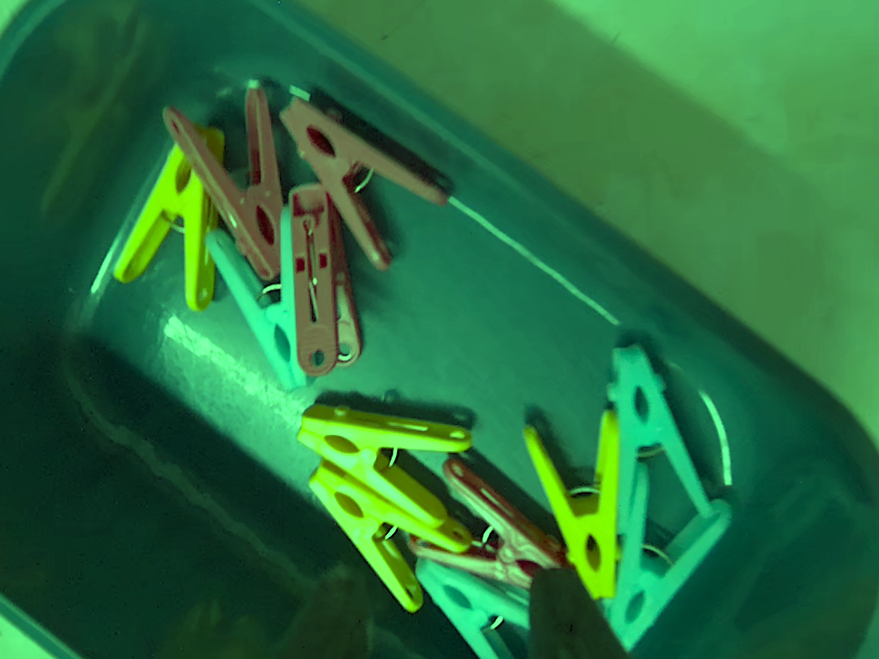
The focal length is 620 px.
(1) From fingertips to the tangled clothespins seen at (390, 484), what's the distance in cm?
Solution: 11.1 centimetres
